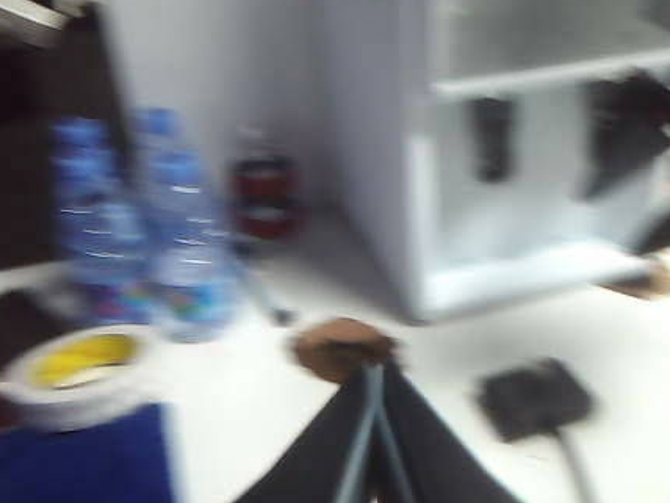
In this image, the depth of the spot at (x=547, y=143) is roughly 23.6 in.
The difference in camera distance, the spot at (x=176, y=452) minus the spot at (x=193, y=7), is -5.5 in.
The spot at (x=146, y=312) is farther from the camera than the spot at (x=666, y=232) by 9.8 in.
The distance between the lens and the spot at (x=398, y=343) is 24.3 in.
